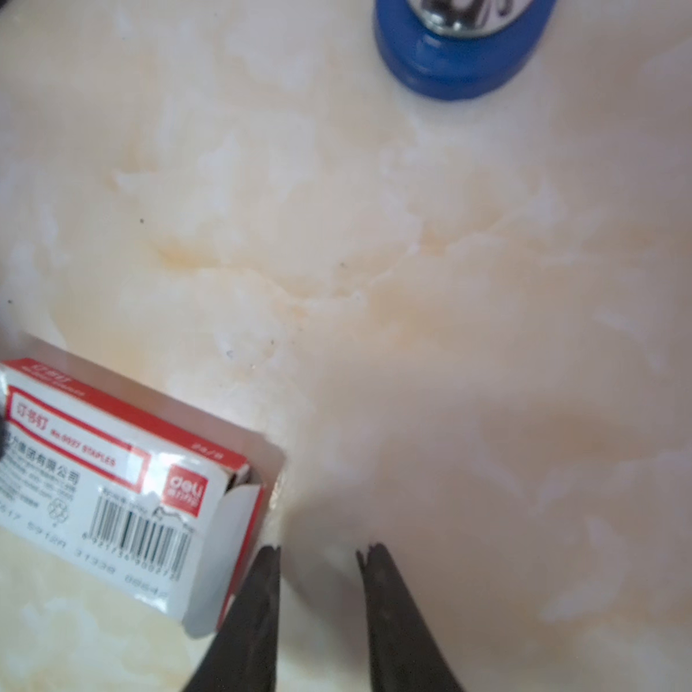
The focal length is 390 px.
Input: Do we move right or left to line up with the white-and-red barcoded cardboard box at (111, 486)?
Output: left
Input: My hand camera: how far up or down to the white-and-red barcoded cardboard box from my aim? (in cm)
Output: up: 1.6
Input: what is distance of the white-and-red barcoded cardboard box to the camera
(in cm) Just the number.
Output: 9.5
